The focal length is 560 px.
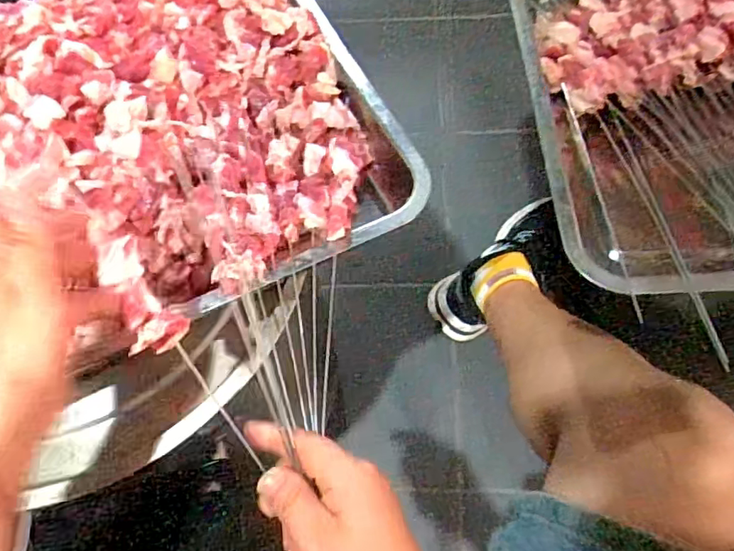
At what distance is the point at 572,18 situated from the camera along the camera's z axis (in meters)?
0.50

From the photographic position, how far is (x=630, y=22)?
47.1 cm

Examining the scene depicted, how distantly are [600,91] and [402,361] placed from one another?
47.2 centimetres

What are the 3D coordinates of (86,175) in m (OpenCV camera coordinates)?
(-0.207, -0.073, 0.413)

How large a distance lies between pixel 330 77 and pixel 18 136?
242 mm

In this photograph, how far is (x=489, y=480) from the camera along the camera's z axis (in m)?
0.74

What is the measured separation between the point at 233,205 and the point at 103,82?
14.2cm

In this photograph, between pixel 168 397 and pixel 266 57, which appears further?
pixel 266 57

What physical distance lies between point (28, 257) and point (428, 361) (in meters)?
0.62

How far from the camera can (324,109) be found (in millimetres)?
467

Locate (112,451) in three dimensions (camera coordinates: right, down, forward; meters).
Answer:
(-0.179, 0.124, 0.395)

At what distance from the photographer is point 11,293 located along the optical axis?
10.50 inches

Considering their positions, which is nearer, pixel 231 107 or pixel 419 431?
pixel 231 107

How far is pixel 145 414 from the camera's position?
1.337ft

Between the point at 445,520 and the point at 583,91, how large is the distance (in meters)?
0.54

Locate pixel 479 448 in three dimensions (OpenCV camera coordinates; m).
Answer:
(0.152, 0.234, 0.761)

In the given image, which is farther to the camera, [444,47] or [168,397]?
[444,47]

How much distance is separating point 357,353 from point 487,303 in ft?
0.71

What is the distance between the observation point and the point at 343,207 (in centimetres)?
39.6

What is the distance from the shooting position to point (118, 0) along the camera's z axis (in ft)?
1.51

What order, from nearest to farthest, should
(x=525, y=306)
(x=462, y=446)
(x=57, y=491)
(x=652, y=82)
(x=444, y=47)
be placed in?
(x=57, y=491) → (x=652, y=82) → (x=525, y=306) → (x=462, y=446) → (x=444, y=47)

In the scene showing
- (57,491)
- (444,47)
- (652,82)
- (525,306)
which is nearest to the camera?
(57,491)

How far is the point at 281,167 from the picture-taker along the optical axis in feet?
1.32
